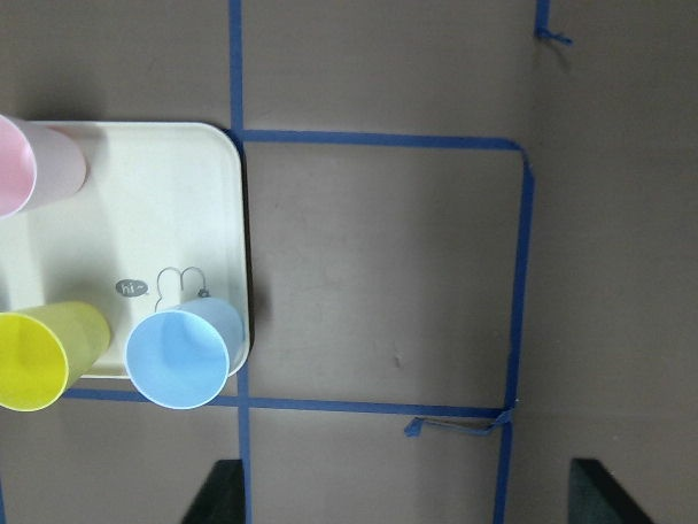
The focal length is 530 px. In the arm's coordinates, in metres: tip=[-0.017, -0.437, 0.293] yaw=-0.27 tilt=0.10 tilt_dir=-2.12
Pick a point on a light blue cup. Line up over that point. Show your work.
Light blue cup: pixel (181, 349)
Going straight down, the gripper lands at: (395, 274)
Offset right in the image ≈ -0.172 m
Offset up in the image ≈ -0.054 m
Image right, in the arm's axes = (cos(yaw), sin(yaw)) = (cos(-0.27), sin(-0.27)) = (0.964, -0.267)
Image up, in the arm's axes = (-sin(yaw), cos(yaw)) = (0.267, 0.964)
Move = offset right × image right + offset up × image up = -0.172 × (0.964, -0.267) + (-0.054) × (0.267, 0.964) = (-0.180, -0.006) m
Goal = tip + move = (-0.017, -0.437) + (-0.180, -0.006) = (-0.197, -0.443) m
Distance to move = √((-0.180)² + (-0.006)²) = 0.180 m
Already lined up (within 0.02 m)? 0.180 ≥ 0.02, so no
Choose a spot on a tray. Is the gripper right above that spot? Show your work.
Tray: pixel (156, 206)
Going straight down, the gripper lands at: (395, 274)
Offset right in the image ≈ -0.198 m
Offset up in the image ≈ 0.059 m
Image right, in the arm's axes = (cos(yaw), sin(yaw)) = (cos(-0.27), sin(-0.27)) = (0.964, -0.267)
Image up, in the arm's axes = (-sin(yaw), cos(yaw)) = (0.267, 0.964)
Move = offset right × image right + offset up × image up = -0.198 × (0.964, -0.267) + 0.059 × (0.267, 0.964) = (-0.175, 0.110) m
Goal = tip + move = (-0.017, -0.437) + (-0.175, 0.110) = (-0.192, -0.327) m
Distance to move = √((-0.175)² + 0.110²) = 0.207 m
Lined up (within 0.02 m)? 0.207 ≥ 0.02, so no
